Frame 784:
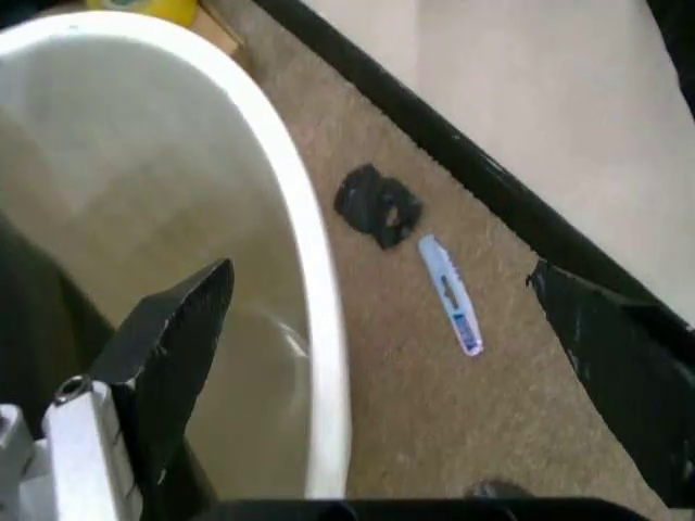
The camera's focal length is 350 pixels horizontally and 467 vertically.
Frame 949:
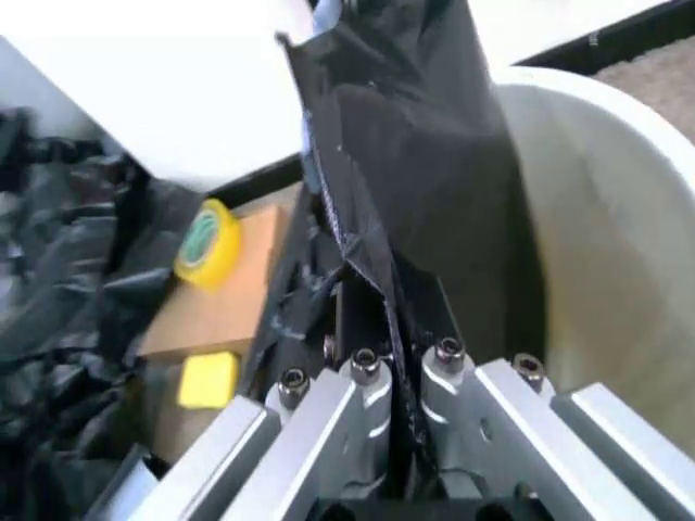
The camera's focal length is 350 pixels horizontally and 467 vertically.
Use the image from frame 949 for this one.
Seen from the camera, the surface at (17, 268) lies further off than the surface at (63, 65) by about 12.6 centimetres.
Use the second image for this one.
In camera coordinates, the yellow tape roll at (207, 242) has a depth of 61.3 centimetres.
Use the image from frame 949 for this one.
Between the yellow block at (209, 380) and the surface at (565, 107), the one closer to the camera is the surface at (565, 107).
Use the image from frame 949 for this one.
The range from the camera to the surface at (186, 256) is 62.3 centimetres.
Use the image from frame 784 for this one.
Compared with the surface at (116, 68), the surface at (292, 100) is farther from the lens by 30.0 centimetres.
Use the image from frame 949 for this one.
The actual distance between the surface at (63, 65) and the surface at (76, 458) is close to 45.4 centimetres.
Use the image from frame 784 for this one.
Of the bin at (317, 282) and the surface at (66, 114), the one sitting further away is the surface at (66, 114).
